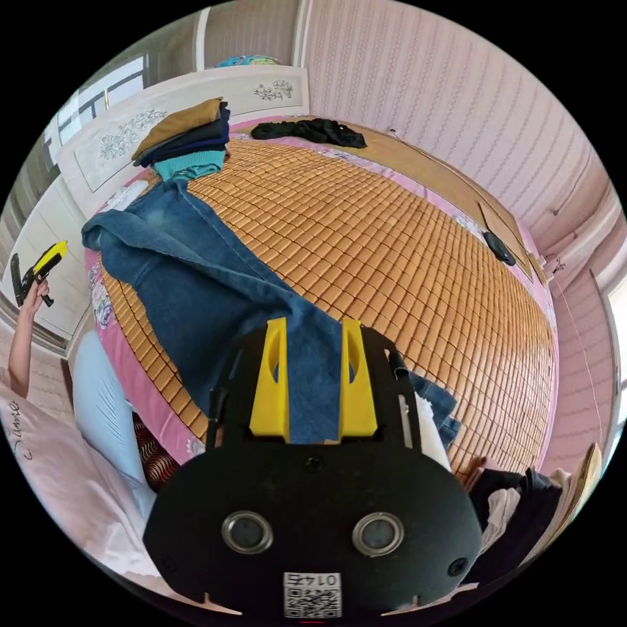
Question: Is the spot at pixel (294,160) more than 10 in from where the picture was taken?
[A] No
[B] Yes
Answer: [B] Yes

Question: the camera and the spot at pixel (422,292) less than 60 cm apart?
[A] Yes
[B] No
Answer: [A] Yes

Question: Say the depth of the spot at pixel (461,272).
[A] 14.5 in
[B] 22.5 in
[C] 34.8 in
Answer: [A] 14.5 in

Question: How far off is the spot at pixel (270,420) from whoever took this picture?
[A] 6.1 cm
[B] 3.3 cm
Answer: [A] 6.1 cm

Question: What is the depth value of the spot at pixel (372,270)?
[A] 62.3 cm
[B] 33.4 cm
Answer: [B] 33.4 cm

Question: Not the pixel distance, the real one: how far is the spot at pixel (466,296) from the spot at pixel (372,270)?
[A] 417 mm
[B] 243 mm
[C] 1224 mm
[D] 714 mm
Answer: [B] 243 mm

